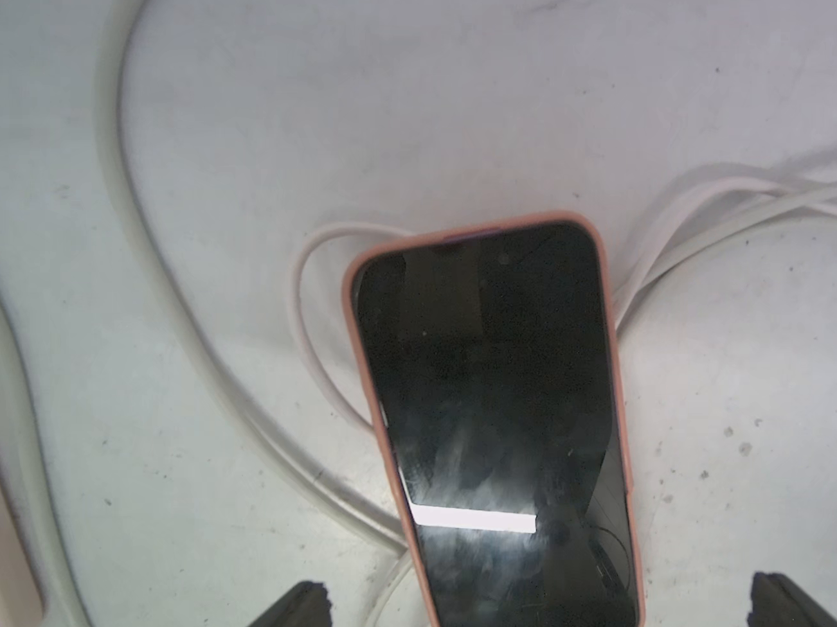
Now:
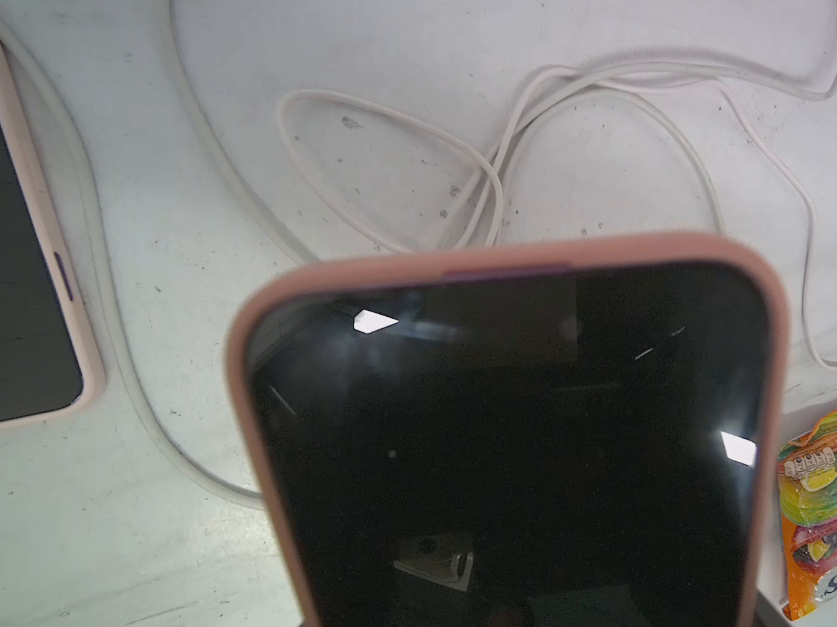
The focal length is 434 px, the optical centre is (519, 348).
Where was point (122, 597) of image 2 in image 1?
out of view
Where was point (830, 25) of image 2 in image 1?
out of view
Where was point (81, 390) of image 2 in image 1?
out of view
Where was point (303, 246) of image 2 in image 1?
[300, 449]
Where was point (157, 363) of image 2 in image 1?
[107, 590]
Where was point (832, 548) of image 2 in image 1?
out of view
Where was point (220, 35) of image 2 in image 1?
[192, 152]
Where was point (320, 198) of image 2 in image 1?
[328, 386]
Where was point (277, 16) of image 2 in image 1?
[277, 117]
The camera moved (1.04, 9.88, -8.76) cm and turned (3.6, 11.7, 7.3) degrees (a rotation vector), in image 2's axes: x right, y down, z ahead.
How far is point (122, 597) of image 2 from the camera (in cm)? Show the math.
Match in image 1: out of view, so can't triangulate
Estimated depth ≈ 20.6 cm
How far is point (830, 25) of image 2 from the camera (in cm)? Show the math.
Match in image 1: out of view, so can't triangulate
Estimated depth ≈ 30.9 cm
